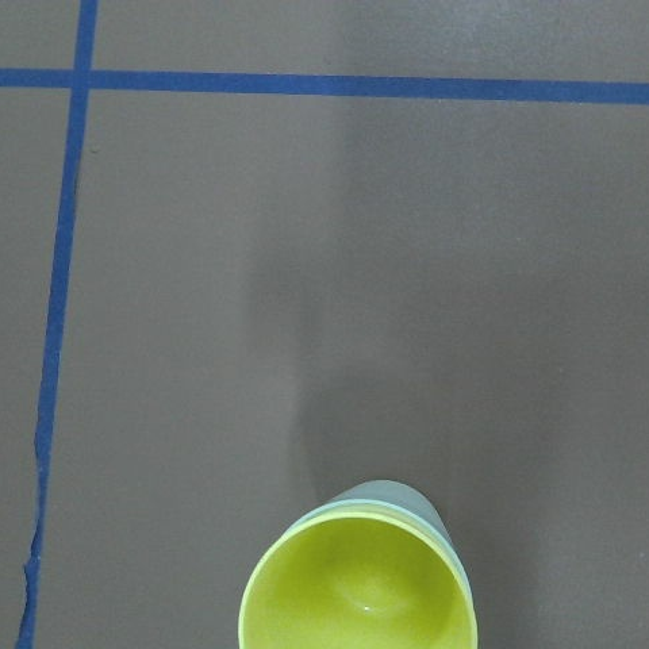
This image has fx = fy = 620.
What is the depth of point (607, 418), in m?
0.292
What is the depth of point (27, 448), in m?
0.326
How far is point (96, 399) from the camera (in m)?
0.322
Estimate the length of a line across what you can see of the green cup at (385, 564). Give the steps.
Physical size ≈ 7.1 cm
Edge pixels: (257, 564), (461, 564)
Size in the image = 461 - 257 = 204 px
